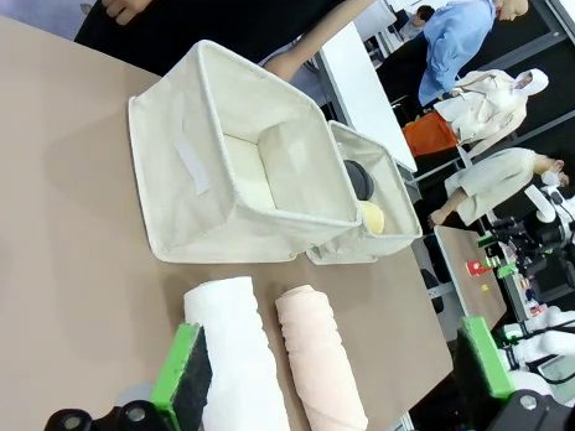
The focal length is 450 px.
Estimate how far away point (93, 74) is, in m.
0.482
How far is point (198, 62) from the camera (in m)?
0.456
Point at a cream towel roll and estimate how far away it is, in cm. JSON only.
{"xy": [325, 385], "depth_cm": 53.7}
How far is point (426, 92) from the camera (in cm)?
231.4
